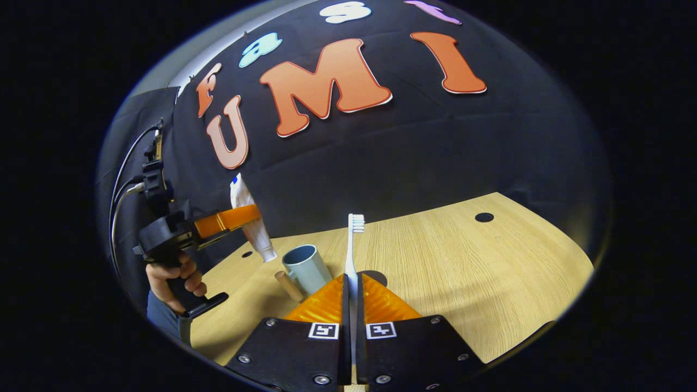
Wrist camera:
The cup @ (305, 268) and the tabletop @ (479, 272) are 0.287 m apart.
Measured in 3D, the distance from the spot at (435, 189) to the spot at (399, 124) is 0.232 m.
Comparing the cup @ (305, 268) with the toothbrush @ (350, 272), the object at greater depth is the cup.
The image puts the tabletop @ (479, 272) at a depth of 0.207 m.
Of the spot at (399, 124) and the spot at (442, 300), the one nearer the lens is the spot at (442, 300).
The distance from the camera to the spot at (323, 85) is 0.366 m.
The spot at (365, 291) appears at a camera distance of 0.114 m.
From the look of it, the spot at (396, 285) is 0.259 m from the camera.
